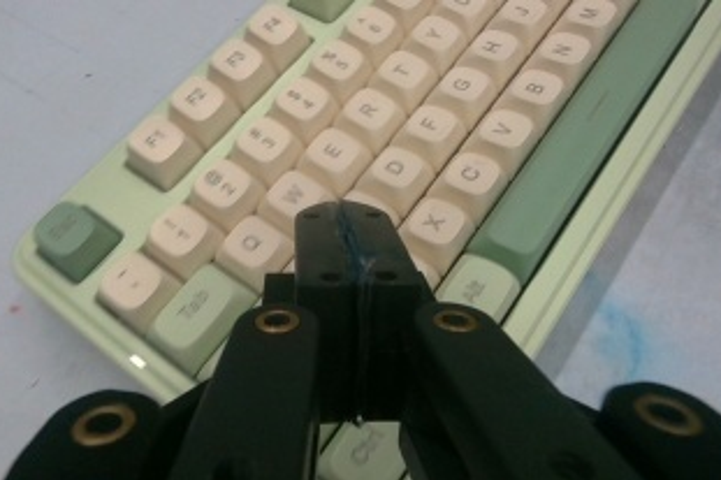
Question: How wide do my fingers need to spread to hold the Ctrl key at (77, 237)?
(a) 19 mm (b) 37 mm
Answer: a

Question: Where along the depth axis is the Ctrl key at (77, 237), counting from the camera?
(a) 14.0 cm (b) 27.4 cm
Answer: a

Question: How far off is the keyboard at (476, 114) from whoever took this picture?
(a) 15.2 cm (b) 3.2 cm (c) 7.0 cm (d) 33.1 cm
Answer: a

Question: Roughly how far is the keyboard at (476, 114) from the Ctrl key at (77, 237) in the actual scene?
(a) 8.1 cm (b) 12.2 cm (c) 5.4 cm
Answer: b

